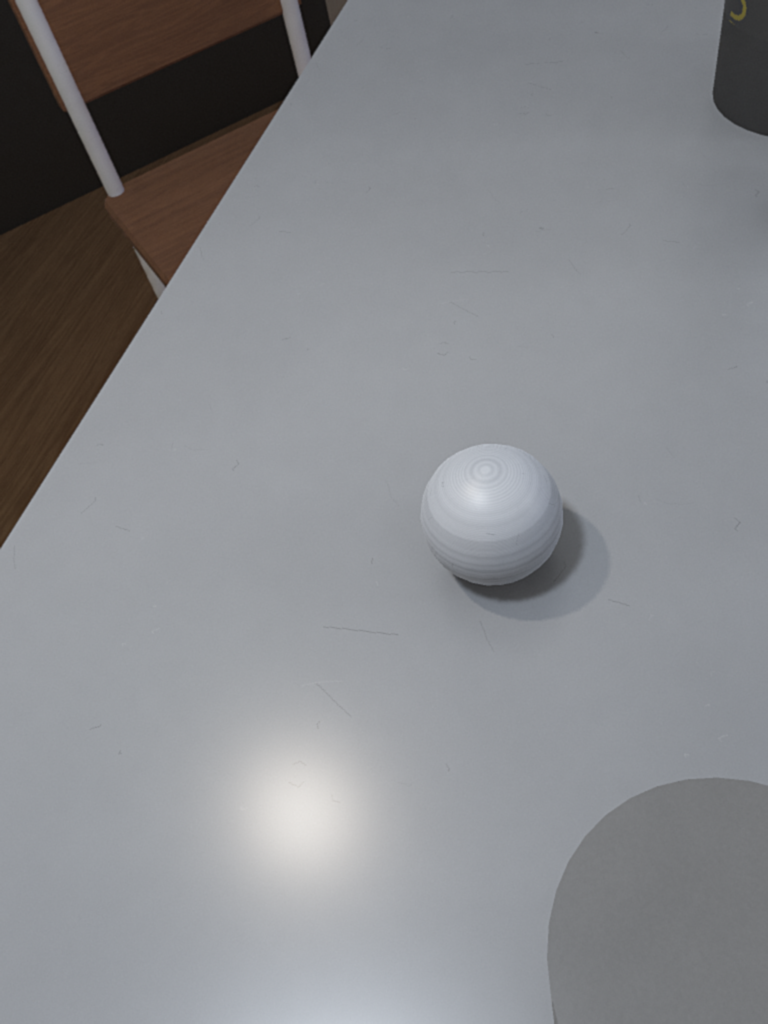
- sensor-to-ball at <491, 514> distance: 23.6 cm
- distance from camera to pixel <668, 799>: 14.3 cm
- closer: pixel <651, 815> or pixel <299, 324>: Pixel <651, 815>
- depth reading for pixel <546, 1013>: 19.7 cm
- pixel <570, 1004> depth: 12.7 cm
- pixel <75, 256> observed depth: 215.4 cm
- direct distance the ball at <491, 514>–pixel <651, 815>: 10.8 cm
